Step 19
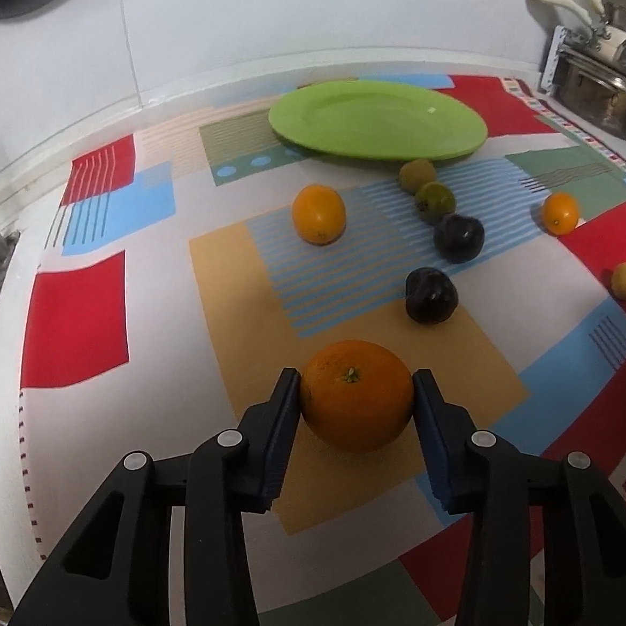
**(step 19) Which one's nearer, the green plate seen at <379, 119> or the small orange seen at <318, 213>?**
the small orange

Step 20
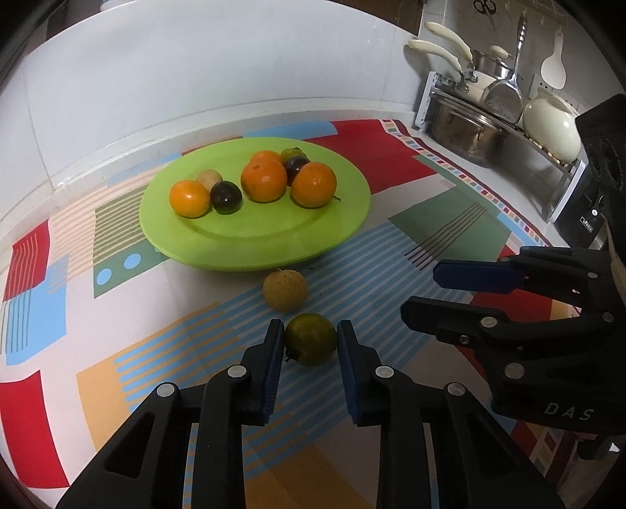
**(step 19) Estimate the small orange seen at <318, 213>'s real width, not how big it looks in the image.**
approximately 3.2 centimeters

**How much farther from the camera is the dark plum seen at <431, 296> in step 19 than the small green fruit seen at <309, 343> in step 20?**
3.7 centimeters

